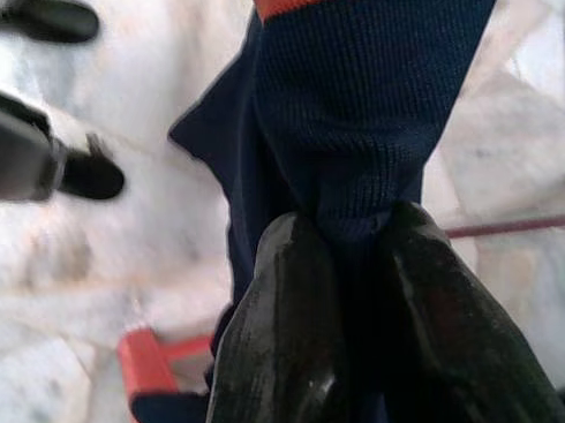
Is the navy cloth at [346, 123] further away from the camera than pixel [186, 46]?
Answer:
no
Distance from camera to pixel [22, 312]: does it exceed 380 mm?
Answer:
yes
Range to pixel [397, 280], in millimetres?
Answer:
66 mm
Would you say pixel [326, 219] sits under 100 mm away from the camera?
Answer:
yes
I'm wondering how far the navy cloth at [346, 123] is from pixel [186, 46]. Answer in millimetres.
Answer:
679 mm
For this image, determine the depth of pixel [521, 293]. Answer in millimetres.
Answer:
876 mm
